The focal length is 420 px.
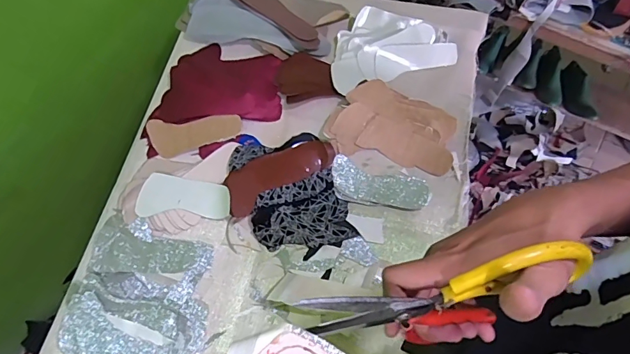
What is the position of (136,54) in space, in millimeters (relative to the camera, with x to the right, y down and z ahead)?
(-471, -323, 1118)

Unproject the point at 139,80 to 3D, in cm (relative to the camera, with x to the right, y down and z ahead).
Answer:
(-48.4, -26.7, 117.0)

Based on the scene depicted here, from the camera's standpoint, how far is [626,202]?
0.297 m

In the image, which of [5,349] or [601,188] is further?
[5,349]

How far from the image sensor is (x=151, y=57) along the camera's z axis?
115.0 cm

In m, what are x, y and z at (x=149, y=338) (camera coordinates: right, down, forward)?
(-0.239, 0.234, 0.614)

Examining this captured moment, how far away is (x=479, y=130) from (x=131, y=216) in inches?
53.47

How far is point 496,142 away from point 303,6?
41.19 inches

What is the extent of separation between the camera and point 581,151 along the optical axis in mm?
1597

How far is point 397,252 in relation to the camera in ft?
2.276

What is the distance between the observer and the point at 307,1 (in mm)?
893

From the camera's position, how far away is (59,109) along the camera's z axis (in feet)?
3.502

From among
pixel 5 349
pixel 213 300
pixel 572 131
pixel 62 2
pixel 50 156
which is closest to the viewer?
pixel 213 300

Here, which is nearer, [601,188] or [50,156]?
[601,188]

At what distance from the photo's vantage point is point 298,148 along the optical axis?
0.726 metres

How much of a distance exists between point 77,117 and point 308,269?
81.3 cm

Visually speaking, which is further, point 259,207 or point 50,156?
point 50,156

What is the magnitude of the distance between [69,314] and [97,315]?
0.044 metres

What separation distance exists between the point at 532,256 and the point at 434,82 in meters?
0.629

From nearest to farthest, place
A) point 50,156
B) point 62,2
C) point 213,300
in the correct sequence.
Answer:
point 213,300
point 62,2
point 50,156

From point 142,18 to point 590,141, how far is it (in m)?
1.599

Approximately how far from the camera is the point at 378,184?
0.736 m

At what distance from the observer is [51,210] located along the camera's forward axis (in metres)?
1.188
